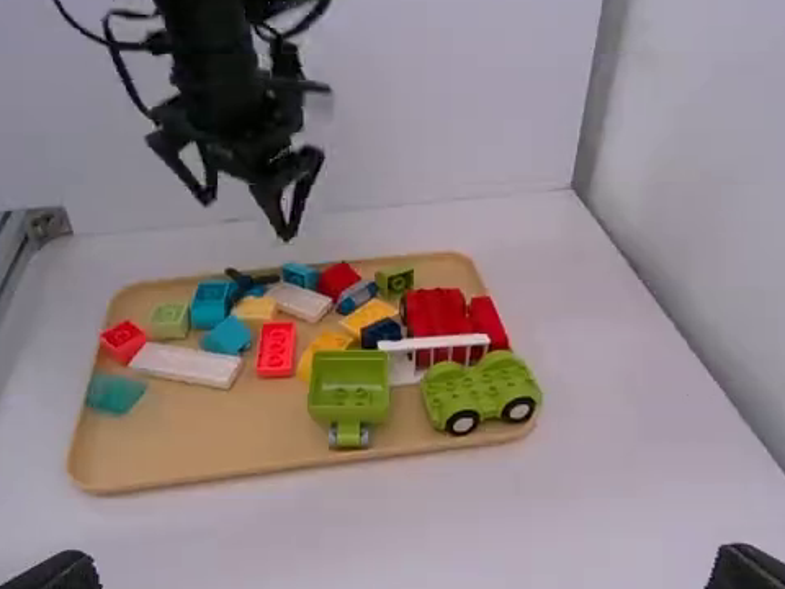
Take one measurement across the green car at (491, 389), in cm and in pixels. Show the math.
Actual size ≈ 9.1 cm
Opposite edges: (426, 405), (533, 380)
Size in pixels = √((533 − 426)² + (405 − 380)²) = 110 px
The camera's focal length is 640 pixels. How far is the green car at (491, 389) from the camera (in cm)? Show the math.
Distance = focal length × actual size / size in pixels = 640 × 9.1 / 110 = 52.9 cm
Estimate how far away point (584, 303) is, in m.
0.663
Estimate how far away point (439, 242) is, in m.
0.749
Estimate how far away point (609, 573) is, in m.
0.440
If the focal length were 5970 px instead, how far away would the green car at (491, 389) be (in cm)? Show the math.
Distance = focal length × actual size / size in pixels = 5970 × 9.1 / 110 = 493.9 cm
